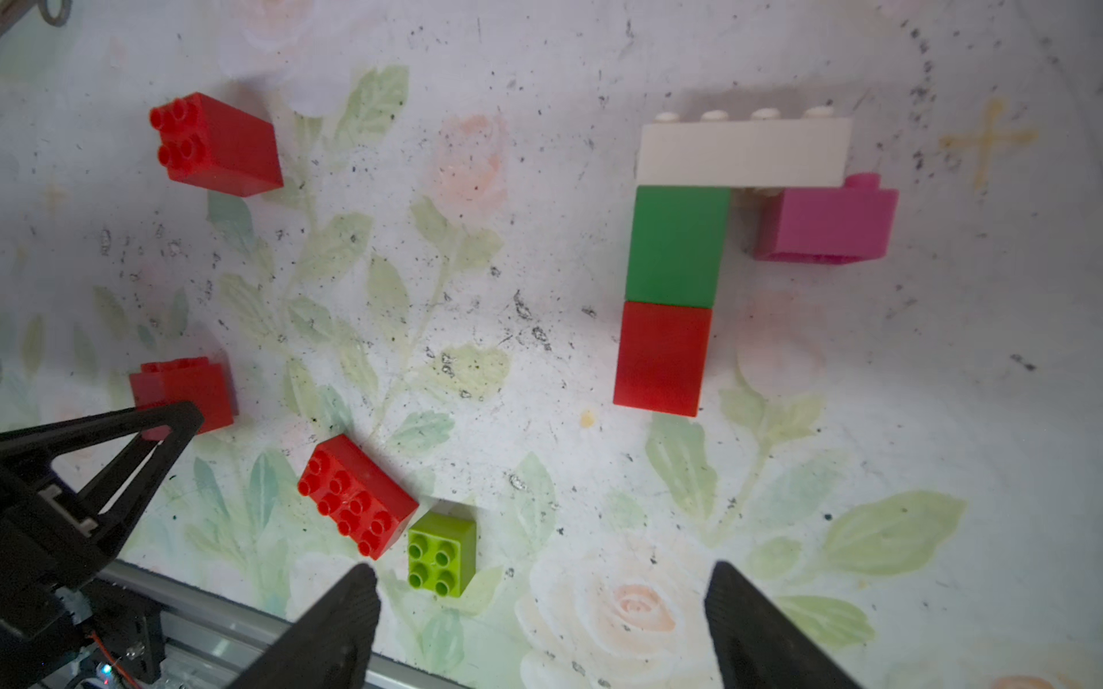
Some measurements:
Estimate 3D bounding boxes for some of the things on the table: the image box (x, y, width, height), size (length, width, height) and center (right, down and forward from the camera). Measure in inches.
lime green toy brick: [408, 512, 68, 86], [1.3, 1.2, 0.9], [-2.3, 4.2, 8.1] in

